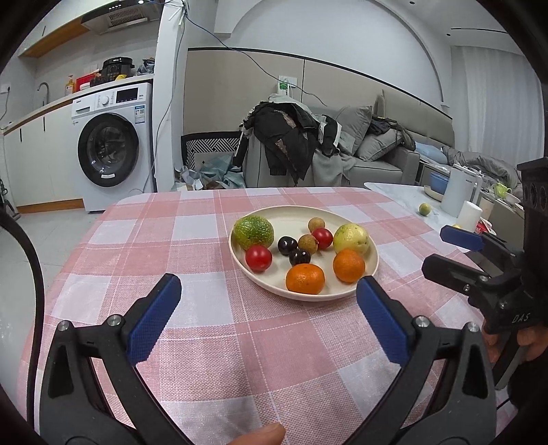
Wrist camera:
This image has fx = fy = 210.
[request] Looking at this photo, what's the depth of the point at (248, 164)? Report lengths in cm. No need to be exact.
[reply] approximately 139 cm
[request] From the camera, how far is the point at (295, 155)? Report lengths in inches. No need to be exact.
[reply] approximately 40 in
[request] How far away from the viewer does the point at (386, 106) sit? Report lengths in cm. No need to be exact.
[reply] approximately 176 cm
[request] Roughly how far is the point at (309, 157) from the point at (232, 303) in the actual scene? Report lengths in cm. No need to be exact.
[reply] approximately 103 cm
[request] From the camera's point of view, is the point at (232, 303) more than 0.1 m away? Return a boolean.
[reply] true
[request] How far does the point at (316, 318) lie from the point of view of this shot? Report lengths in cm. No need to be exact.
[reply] approximately 18 cm
